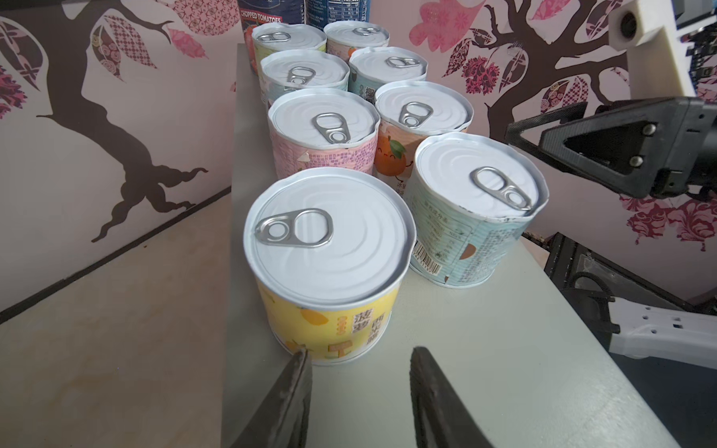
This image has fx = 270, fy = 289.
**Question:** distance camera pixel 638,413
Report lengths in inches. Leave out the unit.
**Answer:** 5.5

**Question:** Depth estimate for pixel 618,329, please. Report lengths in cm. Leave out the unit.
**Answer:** 37.9

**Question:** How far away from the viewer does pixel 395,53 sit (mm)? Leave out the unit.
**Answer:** 265

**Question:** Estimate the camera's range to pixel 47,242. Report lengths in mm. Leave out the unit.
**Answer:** 488

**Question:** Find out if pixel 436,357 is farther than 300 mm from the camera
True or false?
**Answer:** false

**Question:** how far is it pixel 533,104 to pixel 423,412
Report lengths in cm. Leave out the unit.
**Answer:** 69.1

